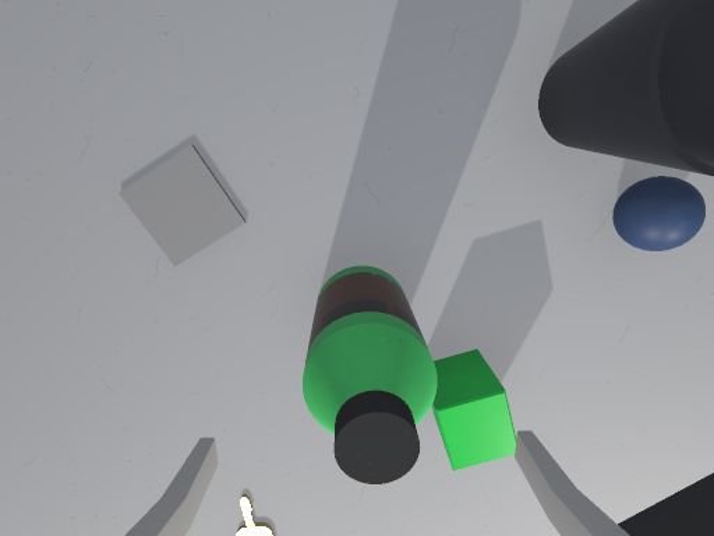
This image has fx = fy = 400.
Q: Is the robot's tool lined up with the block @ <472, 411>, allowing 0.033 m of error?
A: No.
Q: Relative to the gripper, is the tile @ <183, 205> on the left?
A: Yes.
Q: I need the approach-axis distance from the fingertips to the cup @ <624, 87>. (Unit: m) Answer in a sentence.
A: The cup @ <624, 87> lies ahead of the gripper tips, along the gripper axis, by 0.047 m.
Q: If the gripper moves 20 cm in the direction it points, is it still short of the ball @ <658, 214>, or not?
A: No.
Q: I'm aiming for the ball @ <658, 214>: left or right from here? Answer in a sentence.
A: Aligning the TCP with the ball @ <658, 214> requires a shift to the right.
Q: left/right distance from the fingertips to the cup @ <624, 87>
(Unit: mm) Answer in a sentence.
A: The side-to-side move that centers the gripper on the cup @ <624, 87> is 96 mm to the right.
